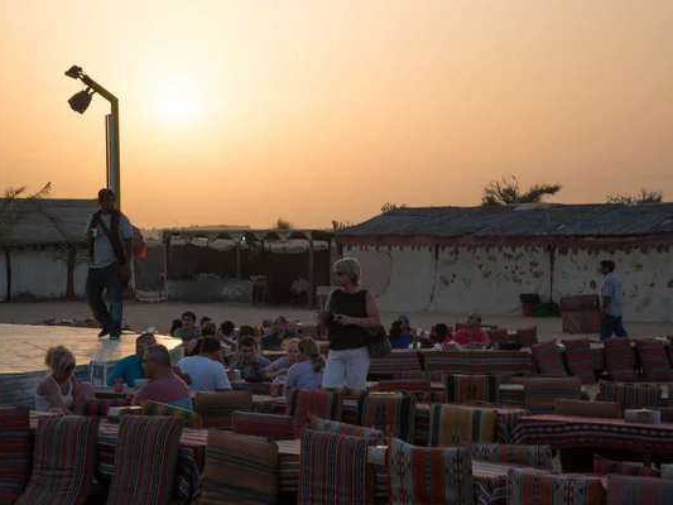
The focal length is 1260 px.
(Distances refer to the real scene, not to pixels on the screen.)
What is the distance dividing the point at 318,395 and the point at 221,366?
2.26 metres

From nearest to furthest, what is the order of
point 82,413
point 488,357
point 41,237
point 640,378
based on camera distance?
point 82,413 → point 488,357 → point 640,378 → point 41,237

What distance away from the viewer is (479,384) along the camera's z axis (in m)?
8.63

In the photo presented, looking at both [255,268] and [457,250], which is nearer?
[457,250]

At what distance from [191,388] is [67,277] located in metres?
29.5

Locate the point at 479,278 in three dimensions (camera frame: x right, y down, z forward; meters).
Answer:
(3.56, 0.65, 31.43)

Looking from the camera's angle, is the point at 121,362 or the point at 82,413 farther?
the point at 121,362

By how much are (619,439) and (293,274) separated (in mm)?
30895

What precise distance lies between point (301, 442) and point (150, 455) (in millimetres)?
874

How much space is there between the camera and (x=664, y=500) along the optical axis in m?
4.68

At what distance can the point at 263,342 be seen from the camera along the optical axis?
1477 cm

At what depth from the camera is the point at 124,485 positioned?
20.8ft

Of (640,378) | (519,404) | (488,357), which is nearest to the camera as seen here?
(519,404)

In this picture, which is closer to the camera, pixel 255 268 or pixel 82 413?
pixel 82 413

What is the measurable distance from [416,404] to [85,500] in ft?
6.33

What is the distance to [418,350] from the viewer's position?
1313 centimetres

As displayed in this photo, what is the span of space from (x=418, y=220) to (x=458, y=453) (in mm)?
29171

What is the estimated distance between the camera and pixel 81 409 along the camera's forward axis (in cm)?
796

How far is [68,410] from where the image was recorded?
8.03 meters

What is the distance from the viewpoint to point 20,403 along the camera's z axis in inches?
391

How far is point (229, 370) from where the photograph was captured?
1126 centimetres

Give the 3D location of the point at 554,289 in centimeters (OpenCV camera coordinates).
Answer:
(521, 89, 3002)

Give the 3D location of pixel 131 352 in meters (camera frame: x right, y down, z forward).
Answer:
(-1.88, 0.92, 11.55)
